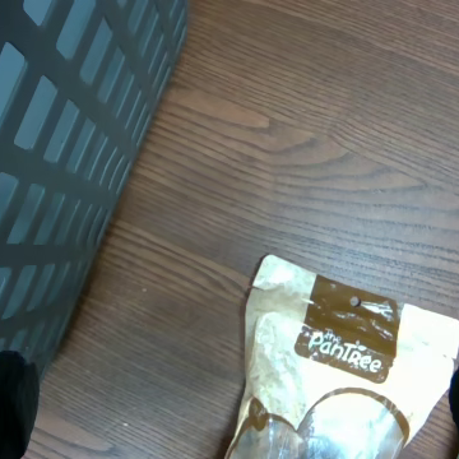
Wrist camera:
[request] Say whether the arm needs to shift left or right to align with the tan Pantree snack bag at <348, 362>.
[reply] right
[request] Compute the distance along the gripper's forward axis from the finger tips to the tan Pantree snack bag at <348, 362>.
[reply] approximately 0.155 meters
